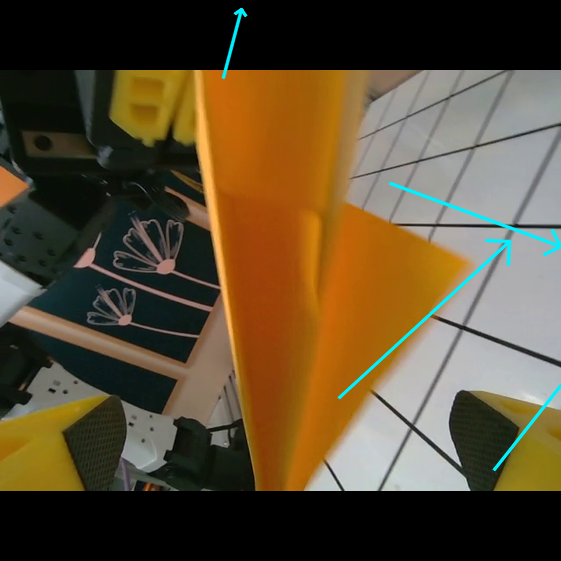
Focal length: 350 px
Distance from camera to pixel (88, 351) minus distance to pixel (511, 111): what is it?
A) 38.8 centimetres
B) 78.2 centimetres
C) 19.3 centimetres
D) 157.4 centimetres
A
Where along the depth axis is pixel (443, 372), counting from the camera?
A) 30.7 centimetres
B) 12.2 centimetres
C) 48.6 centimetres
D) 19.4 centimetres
A
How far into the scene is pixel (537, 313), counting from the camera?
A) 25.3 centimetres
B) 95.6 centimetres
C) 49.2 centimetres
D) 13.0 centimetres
A
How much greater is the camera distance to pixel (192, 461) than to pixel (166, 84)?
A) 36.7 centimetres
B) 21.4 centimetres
A
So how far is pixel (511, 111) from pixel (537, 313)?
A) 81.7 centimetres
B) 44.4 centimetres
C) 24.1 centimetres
C
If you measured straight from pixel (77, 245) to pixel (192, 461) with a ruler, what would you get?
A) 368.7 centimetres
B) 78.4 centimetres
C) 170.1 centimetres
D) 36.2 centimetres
D
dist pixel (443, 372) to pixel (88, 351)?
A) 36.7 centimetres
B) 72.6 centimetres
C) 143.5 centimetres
B
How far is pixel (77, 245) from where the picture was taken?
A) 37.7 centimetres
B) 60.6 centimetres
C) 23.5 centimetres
C
